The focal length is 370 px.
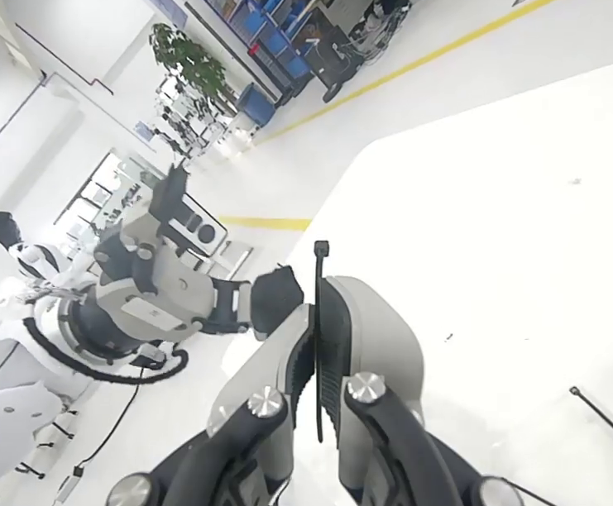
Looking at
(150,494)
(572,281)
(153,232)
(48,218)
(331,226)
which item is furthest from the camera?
(48,218)

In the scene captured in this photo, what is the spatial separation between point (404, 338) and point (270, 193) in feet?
11.547

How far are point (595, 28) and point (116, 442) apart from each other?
3.773 meters

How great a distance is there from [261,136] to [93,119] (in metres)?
2.917

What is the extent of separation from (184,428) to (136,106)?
5427mm

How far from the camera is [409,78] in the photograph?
108.81 inches

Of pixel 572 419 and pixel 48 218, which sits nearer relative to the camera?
pixel 572 419

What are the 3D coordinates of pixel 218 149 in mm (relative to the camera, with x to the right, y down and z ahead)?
(-1311, -1505, 5842)

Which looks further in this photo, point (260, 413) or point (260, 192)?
point (260, 192)

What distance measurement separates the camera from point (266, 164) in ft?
14.039

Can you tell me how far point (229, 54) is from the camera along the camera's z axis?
467.1 cm

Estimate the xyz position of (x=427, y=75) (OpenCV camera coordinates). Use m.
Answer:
(0.799, -1.137, 2.562)

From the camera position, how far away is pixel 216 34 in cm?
449.2

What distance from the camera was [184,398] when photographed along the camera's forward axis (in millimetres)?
2377

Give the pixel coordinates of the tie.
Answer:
(320, 352)

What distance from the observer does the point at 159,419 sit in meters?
2.455

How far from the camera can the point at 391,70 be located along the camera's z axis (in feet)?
10.214

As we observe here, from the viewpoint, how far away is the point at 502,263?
38.8 cm
